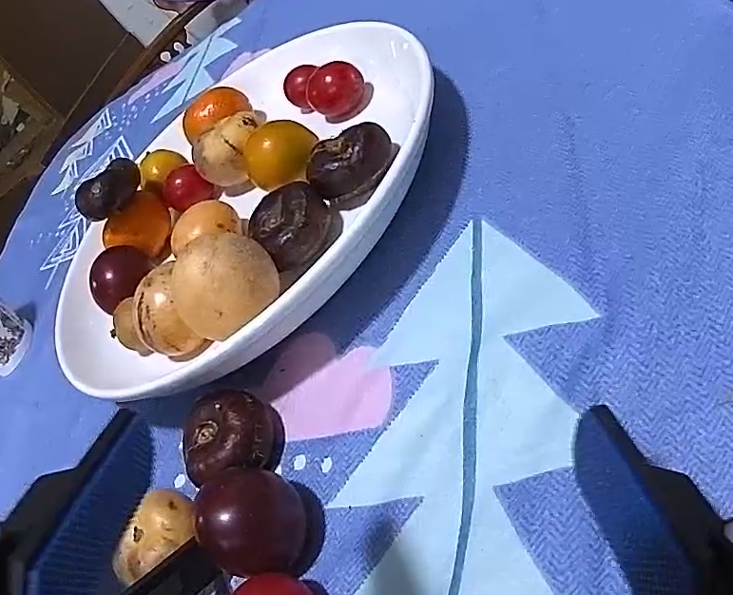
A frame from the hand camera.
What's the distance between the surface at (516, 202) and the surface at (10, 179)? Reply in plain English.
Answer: They're about 1294 mm apart.
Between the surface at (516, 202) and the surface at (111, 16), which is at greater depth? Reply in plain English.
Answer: Looks like the surface at (111, 16).
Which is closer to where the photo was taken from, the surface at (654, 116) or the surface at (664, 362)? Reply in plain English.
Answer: Closer: the surface at (664, 362)
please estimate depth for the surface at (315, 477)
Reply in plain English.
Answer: 208 mm, roughly.
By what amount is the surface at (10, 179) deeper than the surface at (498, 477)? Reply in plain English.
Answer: My estimate is 980 mm.
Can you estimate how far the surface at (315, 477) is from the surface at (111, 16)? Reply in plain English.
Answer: About 1550 mm apart.
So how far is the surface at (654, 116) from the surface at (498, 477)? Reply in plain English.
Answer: About 156 mm, straight-line.
